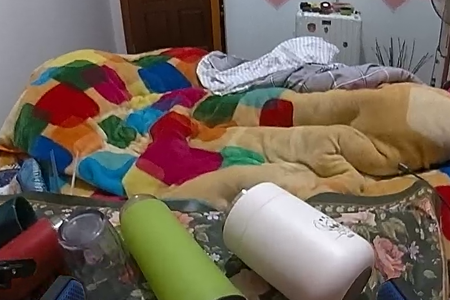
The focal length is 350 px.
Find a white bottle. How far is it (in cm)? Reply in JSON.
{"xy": [311, 257], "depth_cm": 27.8}
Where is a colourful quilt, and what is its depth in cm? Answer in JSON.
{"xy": [136, 125], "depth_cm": 88.9}
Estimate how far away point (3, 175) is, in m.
0.788
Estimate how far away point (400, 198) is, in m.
0.535
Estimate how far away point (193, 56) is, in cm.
115.2
